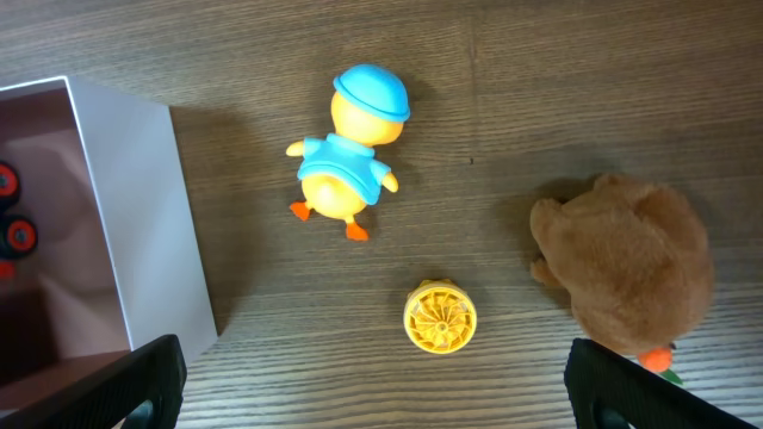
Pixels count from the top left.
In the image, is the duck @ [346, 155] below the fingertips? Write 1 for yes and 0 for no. 0
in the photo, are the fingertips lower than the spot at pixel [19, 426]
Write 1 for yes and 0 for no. 0
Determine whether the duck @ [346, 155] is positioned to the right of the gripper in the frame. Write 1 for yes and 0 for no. 0
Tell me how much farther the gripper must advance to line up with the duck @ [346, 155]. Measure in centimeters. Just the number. 17.5
